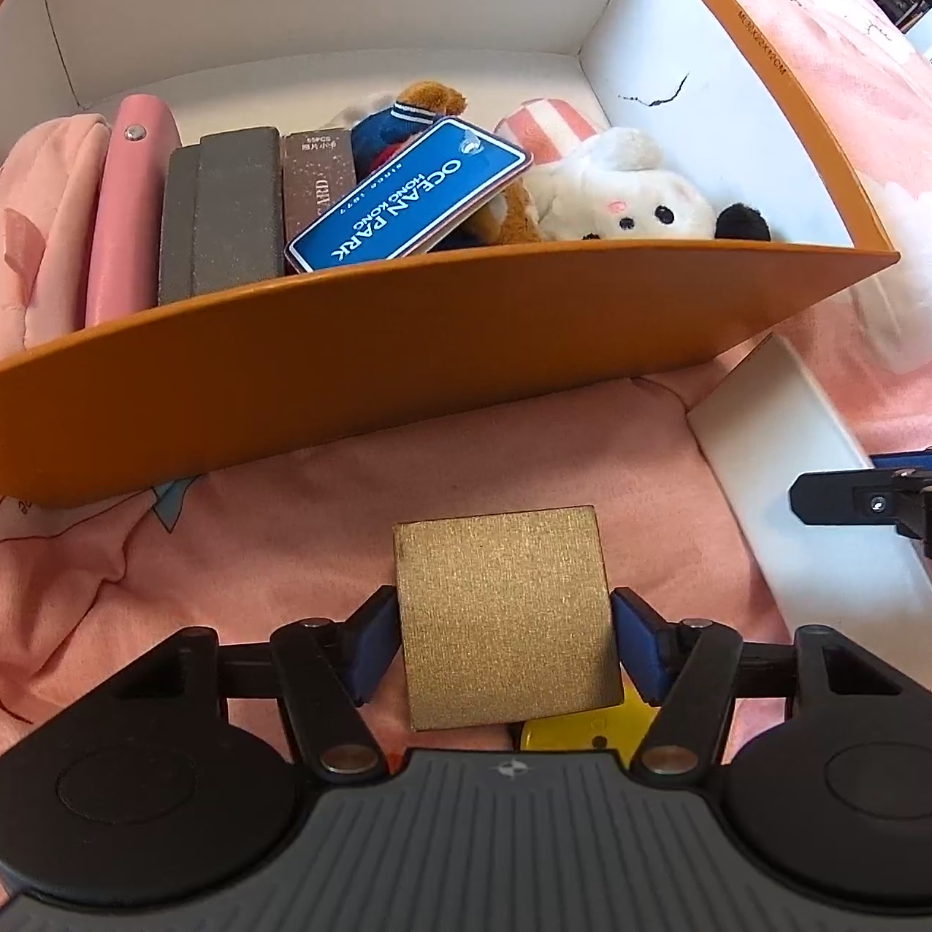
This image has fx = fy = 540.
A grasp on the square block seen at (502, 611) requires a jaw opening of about 5cm.
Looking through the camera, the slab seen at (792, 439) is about 17cm away.
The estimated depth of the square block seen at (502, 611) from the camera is 13cm.
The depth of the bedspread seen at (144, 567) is 14cm.
